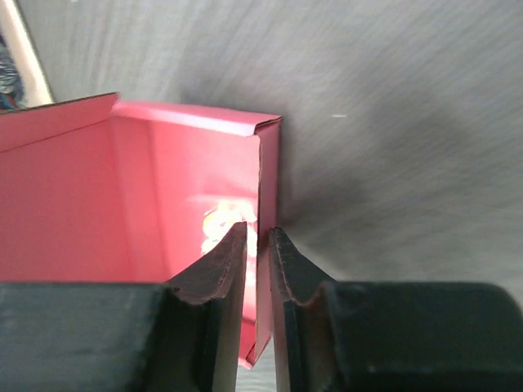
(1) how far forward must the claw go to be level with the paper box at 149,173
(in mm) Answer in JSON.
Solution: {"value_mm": 45}
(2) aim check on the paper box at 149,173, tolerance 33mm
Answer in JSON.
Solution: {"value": false}
